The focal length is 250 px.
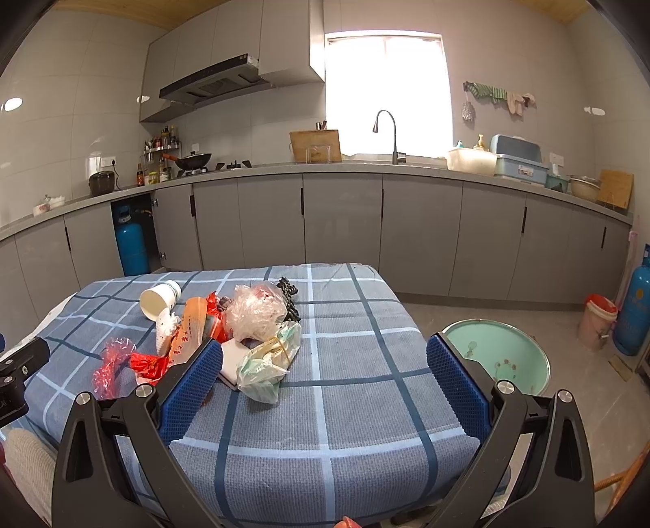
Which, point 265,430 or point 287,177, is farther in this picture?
point 287,177

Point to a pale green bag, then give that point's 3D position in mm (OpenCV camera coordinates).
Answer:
[266, 366], at (-59, 106, 248)

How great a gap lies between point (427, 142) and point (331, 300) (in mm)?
1579

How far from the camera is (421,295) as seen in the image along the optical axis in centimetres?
135.9

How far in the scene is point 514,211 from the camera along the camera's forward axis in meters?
1.036

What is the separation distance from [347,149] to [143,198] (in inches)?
66.46

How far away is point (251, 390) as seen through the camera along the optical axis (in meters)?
0.234

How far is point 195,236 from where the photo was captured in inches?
63.92

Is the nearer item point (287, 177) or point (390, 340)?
point (390, 340)

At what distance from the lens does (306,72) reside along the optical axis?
52.75 inches

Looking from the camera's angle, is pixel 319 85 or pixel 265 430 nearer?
pixel 265 430

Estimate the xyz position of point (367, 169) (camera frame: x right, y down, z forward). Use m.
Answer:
(0.230, -0.489, 1.185)

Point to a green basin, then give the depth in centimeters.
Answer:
(504, 353), 37.8 centimeters

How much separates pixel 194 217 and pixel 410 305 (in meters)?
1.532

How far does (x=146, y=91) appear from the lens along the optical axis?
4.985 feet

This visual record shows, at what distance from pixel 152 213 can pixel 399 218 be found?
184.3 cm

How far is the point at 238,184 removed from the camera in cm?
140.5

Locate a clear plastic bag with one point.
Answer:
(254, 311)

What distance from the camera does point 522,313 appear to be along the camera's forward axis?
1181 millimetres

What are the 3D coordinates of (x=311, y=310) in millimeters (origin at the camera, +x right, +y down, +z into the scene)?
(-19, 82, 463)
